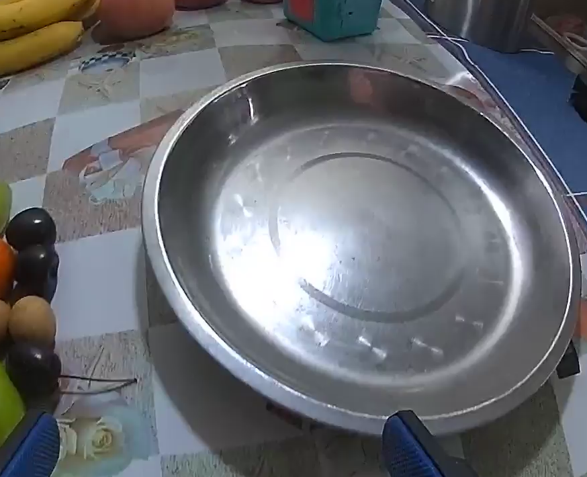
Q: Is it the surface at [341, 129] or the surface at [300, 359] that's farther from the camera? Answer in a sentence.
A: The more distant is the surface at [341, 129].
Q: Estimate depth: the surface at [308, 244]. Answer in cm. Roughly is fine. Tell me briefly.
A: Approximately 22 centimetres.
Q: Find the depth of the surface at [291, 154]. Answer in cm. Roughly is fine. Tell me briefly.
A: 26 centimetres, roughly.
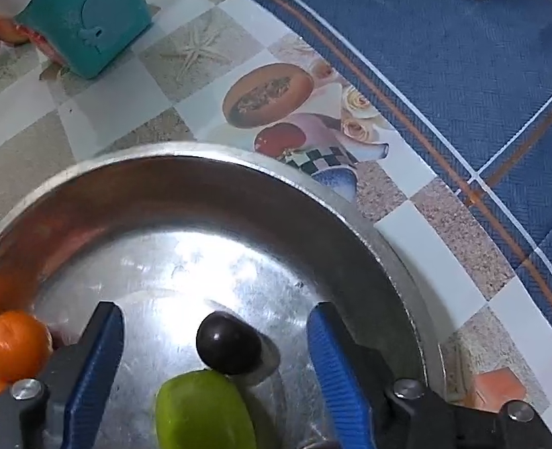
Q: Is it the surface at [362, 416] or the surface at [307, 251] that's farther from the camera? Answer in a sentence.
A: The more distant is the surface at [307, 251].
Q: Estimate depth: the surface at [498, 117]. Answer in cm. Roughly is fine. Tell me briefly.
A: Approximately 20 centimetres.
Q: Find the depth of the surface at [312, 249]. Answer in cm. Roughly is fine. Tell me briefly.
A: 17 centimetres, roughly.
